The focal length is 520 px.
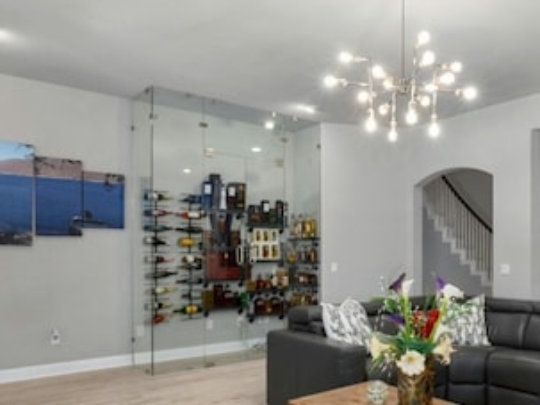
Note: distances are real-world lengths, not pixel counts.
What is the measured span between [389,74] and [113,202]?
3424mm

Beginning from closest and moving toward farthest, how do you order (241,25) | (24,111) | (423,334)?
1. (423,334)
2. (241,25)
3. (24,111)

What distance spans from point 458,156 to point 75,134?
442cm

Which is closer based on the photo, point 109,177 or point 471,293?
point 109,177

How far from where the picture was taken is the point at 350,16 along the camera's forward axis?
3.94 meters

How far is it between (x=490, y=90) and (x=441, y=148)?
142 centimetres

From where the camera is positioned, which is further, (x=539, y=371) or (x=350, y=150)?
(x=350, y=150)

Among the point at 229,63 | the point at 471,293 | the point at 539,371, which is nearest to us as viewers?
the point at 539,371

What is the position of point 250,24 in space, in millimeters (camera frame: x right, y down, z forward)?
(-95, -1315, 4242)

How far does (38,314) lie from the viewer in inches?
234

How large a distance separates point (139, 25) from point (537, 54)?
10.7 feet

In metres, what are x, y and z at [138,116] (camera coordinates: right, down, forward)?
(-1.41, -0.92, 6.56)

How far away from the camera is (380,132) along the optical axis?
7.35 metres

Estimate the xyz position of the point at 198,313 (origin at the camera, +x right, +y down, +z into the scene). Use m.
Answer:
(-0.81, 1.35, 6.45)

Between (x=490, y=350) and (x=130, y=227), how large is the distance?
14.2 ft

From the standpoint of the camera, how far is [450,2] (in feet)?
11.8

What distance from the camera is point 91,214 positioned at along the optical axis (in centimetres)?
628

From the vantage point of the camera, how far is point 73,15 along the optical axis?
4.39 meters

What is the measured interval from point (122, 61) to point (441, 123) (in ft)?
12.5

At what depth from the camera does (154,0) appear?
401 cm

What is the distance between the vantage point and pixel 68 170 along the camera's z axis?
6.23 m

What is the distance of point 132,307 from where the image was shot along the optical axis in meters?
6.41
